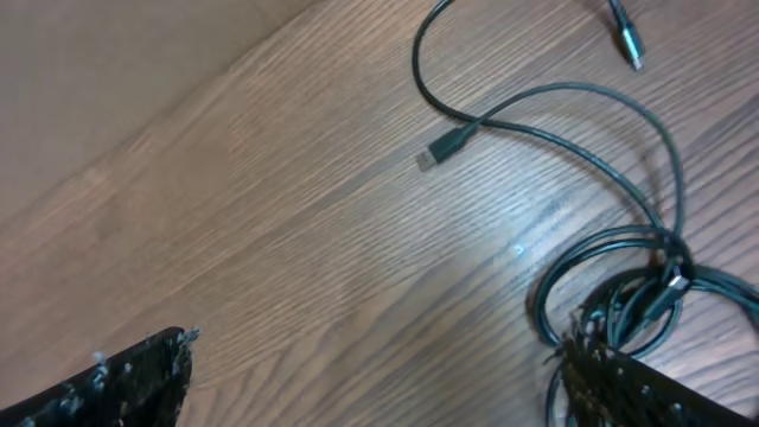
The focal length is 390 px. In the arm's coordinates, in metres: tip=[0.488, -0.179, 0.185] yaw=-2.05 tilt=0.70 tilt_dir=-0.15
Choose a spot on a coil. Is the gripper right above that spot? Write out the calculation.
Coil: pixel (627, 295)
Spot straight below the gripper: (447, 312)
Offset right in the image: about 0.113 m
Offset up in the image: about 0.014 m
Image right, in the arm's axes = (cos(yaw), sin(yaw)) = (cos(-2.05), sin(-2.05)) = (-0.461, -0.887)
Image up, in the arm's axes = (-sin(yaw), cos(yaw)) = (0.887, -0.461)
Move = offset right * image right + offset up * image up = 0.113 * (-0.461, -0.887) + 0.014 * (0.887, -0.461) = (-0.040, -0.107) m
New position = tip + move = (0.488, -0.179) + (-0.040, -0.107) = (0.448, -0.286) m
Distance to move = sqrt((-0.040)^2 + (-0.107)^2) = 0.114 m
Lined up (within 0.02 m)? 0.114 >= 0.02, so no
